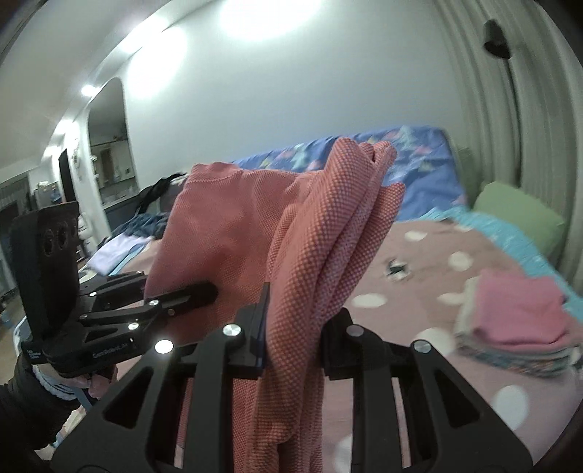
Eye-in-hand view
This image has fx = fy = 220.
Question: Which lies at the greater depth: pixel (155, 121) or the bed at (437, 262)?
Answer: Pixel (155, 121).

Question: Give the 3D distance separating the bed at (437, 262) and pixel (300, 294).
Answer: 0.608 meters.

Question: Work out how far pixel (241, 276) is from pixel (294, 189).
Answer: 0.064 meters.

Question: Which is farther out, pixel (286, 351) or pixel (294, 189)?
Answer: Pixel (294, 189).

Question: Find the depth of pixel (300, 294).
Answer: 0.074 meters.

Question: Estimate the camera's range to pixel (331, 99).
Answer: 1.186 meters.

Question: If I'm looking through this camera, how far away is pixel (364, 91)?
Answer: 1.132 meters.

